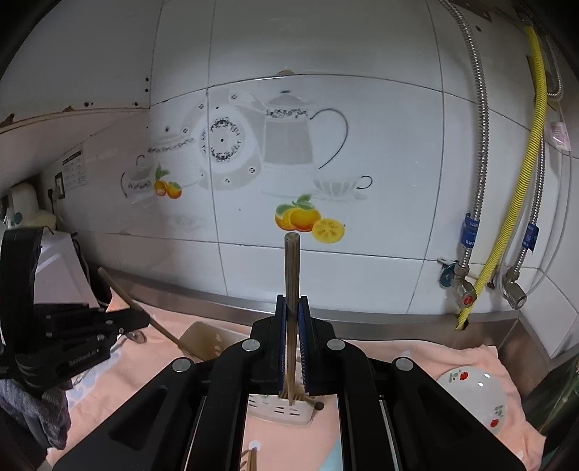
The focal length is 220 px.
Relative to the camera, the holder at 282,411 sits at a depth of 24.7 cm.
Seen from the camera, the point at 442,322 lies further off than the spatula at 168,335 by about 9.1 cm.
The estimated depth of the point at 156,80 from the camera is 24.7 cm.
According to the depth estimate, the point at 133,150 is 31.1 cm from the camera.
